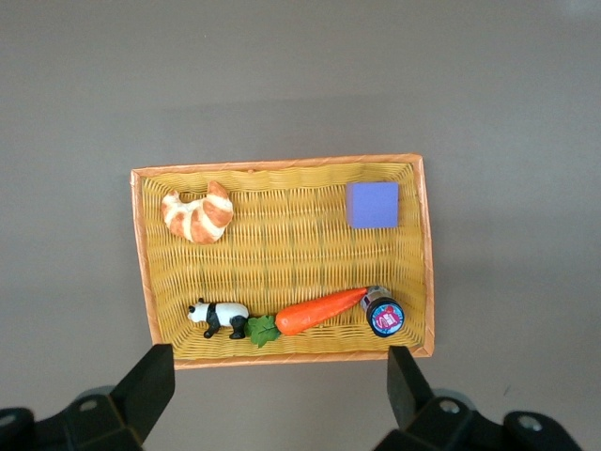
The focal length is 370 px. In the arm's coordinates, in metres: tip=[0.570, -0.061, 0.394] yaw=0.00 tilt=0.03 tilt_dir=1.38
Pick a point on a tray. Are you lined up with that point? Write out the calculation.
Tray: pixel (288, 249)
Going straight down, the gripper lands at: (295, 255)
Error right in the image ≈ -0.011 m
Error up in the image ≈ 0.009 m
Image right, in the arm's axes = (cos(yaw), sin(yaw)) = (cos(0.00), sin(0.00)) = (1.000, 0.000)
Image up, in the arm's axes = (-sin(yaw), cos(yaw)) = (0.000, 1.000)
Move = error right · image right + error up · image up = -0.011 · (1.000, 0.000) + 0.009 · (0.000, 1.000) = (-0.011, 0.009) m
Goal = tip + move = (0.570, -0.061) + (-0.011, 0.009) = (0.559, -0.052) m
Length of the move = √((-0.011)² + 0.009²) = 0.014 m
Lined up (within 0.02 m)? 0.014 < 0.02, so yes
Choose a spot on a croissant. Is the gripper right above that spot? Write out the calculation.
Croissant: pixel (199, 221)
Going straight down, the gripper lands at: (295, 255)
Error right in the image ≈ -0.131 m
Error up in the image ≈ 0.056 m
Image right, in the arm's axes = (cos(yaw), sin(yaw)) = (cos(0.00), sin(0.00)) = (1.000, 0.000)
Image up, in the arm's axes = (-sin(yaw), cos(yaw)) = (0.000, 1.000)
Move = error right · image right + error up · image up = -0.131 · (1.000, 0.000) + 0.056 · (0.000, 1.000) = (-0.131, 0.056) m
Goal = tip + move = (0.570, -0.061) + (-0.131, 0.056) = (0.439, -0.005) m
Length of the move = √((-0.131)² + 0.056²) = 0.142 m
Lined up (within 0.02 m)? 0.142 ≥ 0.02, so no
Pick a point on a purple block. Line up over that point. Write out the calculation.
Purple block: pixel (372, 202)
Going straight down, the gripper lands at: (295, 255)
Error right in the image ≈ 0.105 m
Error up in the image ≈ 0.077 m
Image right, in the arm's axes = (cos(yaw), sin(yaw)) = (cos(0.00), sin(0.00)) = (1.000, 0.000)
Image up, in the arm's axes = (-sin(yaw), cos(yaw)) = (0.000, 1.000)
Move = error right · image right + error up · image up = 0.105 · (1.000, 0.000) + 0.077 · (0.000, 1.000) = (0.105, 0.077) m
Goal = tip + move = (0.570, -0.061) + (0.105, 0.077) = (0.675, 0.016) m
Length of the move = √(0.105² + 0.077²) = 0.130 m
Already lined up (within 0.02 m)? 0.130 ≥ 0.02, so no
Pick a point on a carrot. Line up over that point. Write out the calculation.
Carrot: pixel (299, 317)
Going straight down, the gripper lands at: (295, 255)
Error right in the image ≈ 0.003 m
Error up in the image ≈ -0.088 m
Image right, in the arm's axes = (cos(yaw), sin(yaw)) = (cos(0.00), sin(0.00)) = (1.000, 0.000)
Image up, in the arm's axes = (-sin(yaw), cos(yaw)) = (0.000, 1.000)
Move = error right · image right + error up · image up = 0.003 · (1.000, 0.000) + (-0.088) · (0.000, 1.000) = (0.003, -0.088) m
Goal = tip + move = (0.570, -0.061) + (0.003, -0.088) = (0.573, -0.149) m
Length of the move = √(0.003² + (-0.088)²) = 0.088 m
Already lined up (within 0.02 m)? 0.088 ≥ 0.02, so no
